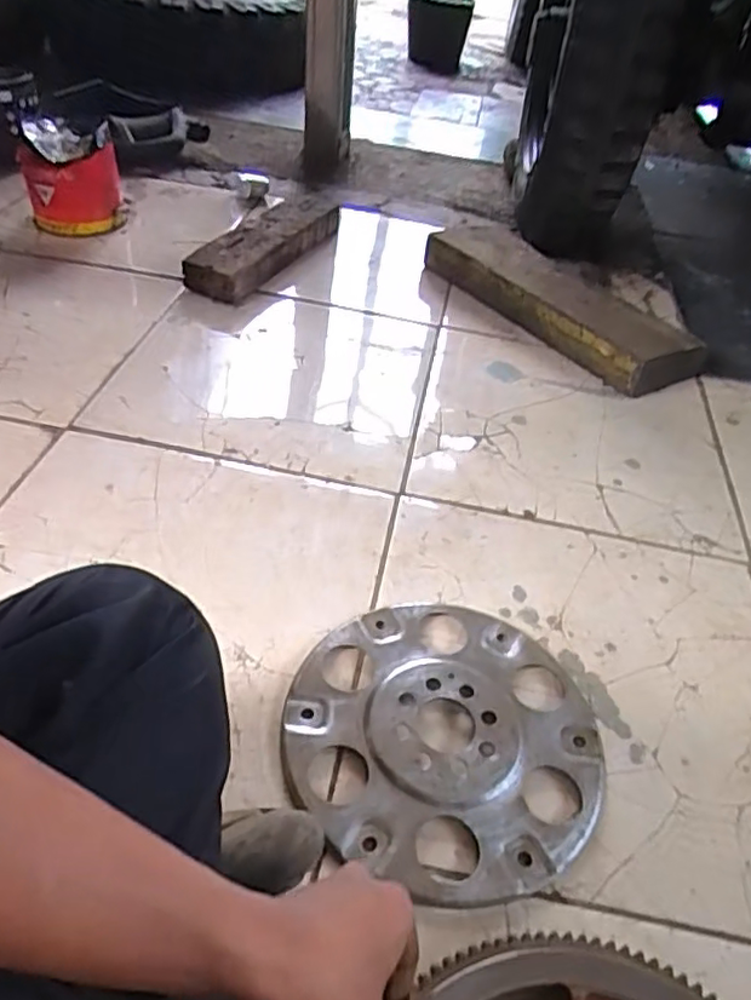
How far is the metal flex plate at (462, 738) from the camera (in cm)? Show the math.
Edge pixels: (280, 756), (604, 756)
Real size: about 27.7 cm
Apparent size = 604 - 280 = 324 px
Focal length: about 710 px
Distance = focal length * real size / apparent size = 710 * 27.7 / 324 = 60.7 cm
